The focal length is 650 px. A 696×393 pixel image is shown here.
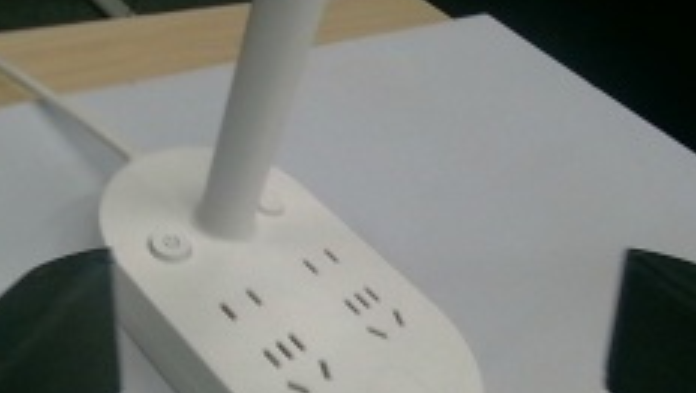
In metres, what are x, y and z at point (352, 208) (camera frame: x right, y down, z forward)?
(0.002, 0.007, 0.352)

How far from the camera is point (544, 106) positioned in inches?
20.87

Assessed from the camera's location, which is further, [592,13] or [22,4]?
[22,4]

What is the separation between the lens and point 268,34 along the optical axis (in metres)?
0.205

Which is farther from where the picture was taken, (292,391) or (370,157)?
(370,157)

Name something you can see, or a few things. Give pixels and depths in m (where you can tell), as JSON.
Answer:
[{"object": "white cord", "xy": [16, 76]}, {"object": "round button", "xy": [169, 244], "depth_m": 0.244}]

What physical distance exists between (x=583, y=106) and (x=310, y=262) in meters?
0.371

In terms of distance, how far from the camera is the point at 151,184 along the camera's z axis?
266 millimetres

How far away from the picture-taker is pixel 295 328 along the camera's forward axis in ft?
0.774

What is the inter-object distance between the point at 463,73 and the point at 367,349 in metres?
0.333

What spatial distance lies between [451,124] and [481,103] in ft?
0.168

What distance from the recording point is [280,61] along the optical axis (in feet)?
0.690

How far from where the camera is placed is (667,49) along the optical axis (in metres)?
0.977

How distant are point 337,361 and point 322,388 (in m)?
0.014

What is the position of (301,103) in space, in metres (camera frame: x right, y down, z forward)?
(-0.030, -0.058, 0.414)

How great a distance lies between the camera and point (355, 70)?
469 millimetres

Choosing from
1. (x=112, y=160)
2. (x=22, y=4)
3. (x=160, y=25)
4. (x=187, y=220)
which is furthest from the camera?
(x=22, y=4)

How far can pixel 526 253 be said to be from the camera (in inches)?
14.72
